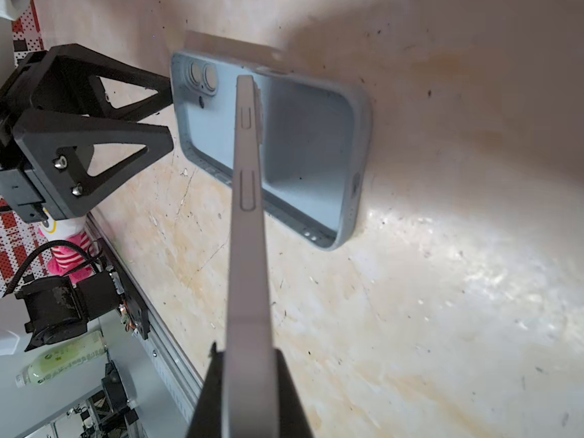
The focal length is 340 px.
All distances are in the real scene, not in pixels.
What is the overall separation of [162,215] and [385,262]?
25.5cm

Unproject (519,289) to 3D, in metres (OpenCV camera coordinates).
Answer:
(0.072, 0.020, 0.124)

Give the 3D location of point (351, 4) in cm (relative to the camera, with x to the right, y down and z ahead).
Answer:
(2.2, -7.6, 12.6)

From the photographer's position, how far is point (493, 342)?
137mm

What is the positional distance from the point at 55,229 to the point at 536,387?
0.691m

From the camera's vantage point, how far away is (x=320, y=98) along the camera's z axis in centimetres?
14.7

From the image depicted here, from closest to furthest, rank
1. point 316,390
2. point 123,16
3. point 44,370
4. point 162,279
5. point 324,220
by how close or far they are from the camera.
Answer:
point 324,220, point 316,390, point 123,16, point 162,279, point 44,370

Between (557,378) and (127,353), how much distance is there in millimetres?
784

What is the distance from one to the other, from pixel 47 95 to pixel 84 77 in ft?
0.102

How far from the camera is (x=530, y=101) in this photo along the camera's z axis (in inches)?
4.03

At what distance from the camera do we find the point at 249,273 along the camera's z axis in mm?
76

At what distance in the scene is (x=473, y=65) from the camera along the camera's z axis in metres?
0.108

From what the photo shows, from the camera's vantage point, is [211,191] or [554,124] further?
[211,191]

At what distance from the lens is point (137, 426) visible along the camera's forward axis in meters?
0.900

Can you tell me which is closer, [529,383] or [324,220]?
[529,383]

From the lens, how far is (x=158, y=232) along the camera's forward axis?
365 millimetres

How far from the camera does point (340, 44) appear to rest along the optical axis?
0.443 feet

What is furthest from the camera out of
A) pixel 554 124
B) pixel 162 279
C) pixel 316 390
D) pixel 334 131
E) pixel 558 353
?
pixel 162 279

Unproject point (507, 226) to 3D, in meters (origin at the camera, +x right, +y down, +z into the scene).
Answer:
(0.067, 0.001, 0.119)

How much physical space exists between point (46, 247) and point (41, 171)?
1.530 feet

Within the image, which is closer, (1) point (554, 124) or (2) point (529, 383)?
(1) point (554, 124)

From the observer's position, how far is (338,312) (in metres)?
0.192

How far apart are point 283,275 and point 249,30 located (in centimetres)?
13.4
